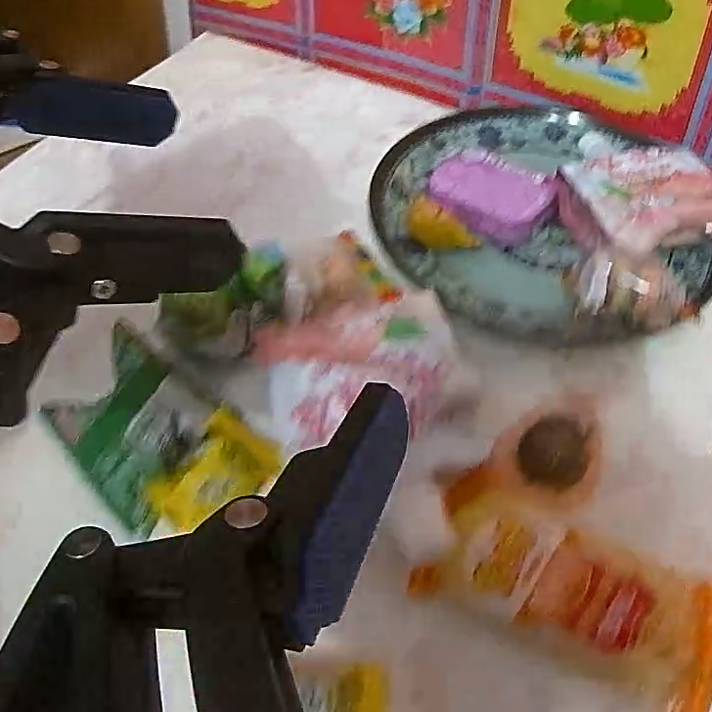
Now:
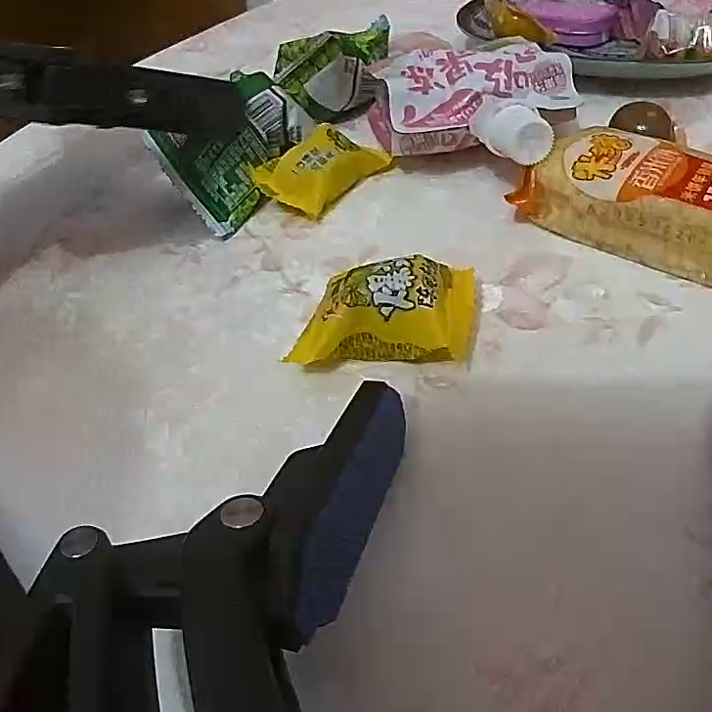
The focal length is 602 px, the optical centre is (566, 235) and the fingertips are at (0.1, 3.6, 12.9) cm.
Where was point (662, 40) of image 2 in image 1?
[596, 298]
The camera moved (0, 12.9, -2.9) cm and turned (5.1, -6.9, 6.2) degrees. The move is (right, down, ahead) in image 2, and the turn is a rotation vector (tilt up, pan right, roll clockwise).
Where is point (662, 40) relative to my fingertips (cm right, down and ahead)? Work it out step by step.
Same point in image 1: (596, 298)
Lens distortion: small
Corrected for the turn = (596, 298) rotated by (-5.1, 6.9, -6.2) degrees = (680, 346)
Disparity in y = 346 − 40 = 306 px
Pixels from centre = 346 − 235 = 111 px
Depth = (focal length × move down − pixels from centre × move ahead) ÷ disparity = (602 × 12.9 − 111 × (-2.9)) ÷ 306 = (7765.8 − (-321.9)) ÷ 306 = 8087.7 ÷ 306 = 26.4 cm
Right of the camera ≈ 4.4 cm
Down from the camera ≈ -8.9 cm
Offset = (right, down, depth) − fingertips = (4.4, -8.9, 26.4) − (0.1, 3.6, 12.9) = (4.3, -12.5, 13.5) cm
Between the fingers? no
